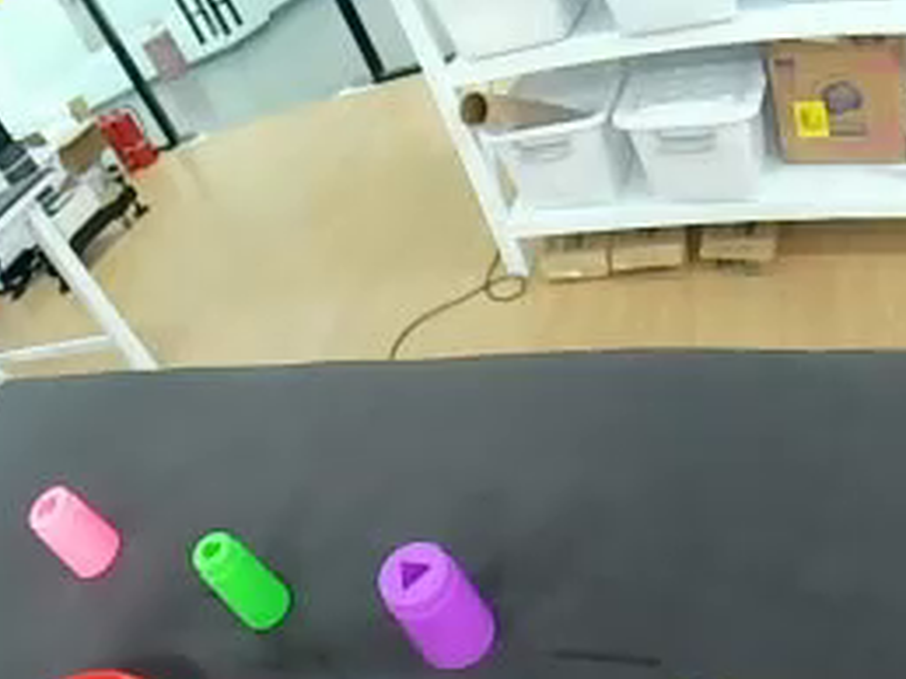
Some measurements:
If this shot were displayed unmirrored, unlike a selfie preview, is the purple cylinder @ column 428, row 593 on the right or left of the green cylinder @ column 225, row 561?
Right.
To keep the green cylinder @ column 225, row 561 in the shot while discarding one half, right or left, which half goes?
Right.
